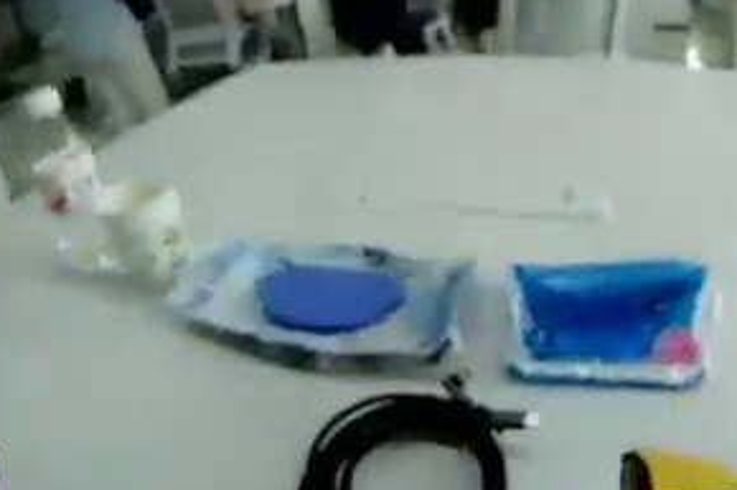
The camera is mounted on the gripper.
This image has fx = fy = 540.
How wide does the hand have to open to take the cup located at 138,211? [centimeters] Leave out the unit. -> 6.1
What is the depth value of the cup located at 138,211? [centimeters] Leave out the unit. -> 40.5
